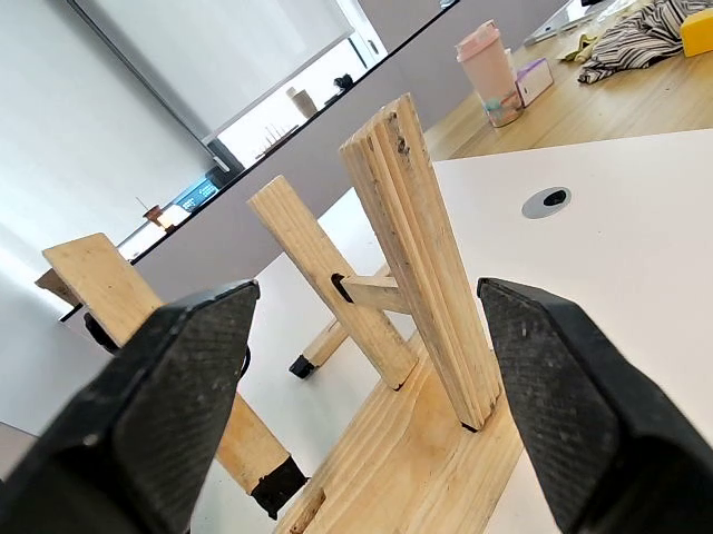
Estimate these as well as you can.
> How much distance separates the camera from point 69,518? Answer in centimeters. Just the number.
4.8
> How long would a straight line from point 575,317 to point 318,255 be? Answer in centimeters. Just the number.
24.5
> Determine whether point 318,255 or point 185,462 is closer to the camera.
point 185,462
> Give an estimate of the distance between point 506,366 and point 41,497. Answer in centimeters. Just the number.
9.1
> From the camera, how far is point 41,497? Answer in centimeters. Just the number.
4.5
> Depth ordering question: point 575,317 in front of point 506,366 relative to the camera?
yes
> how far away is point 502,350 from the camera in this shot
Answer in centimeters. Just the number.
8.8
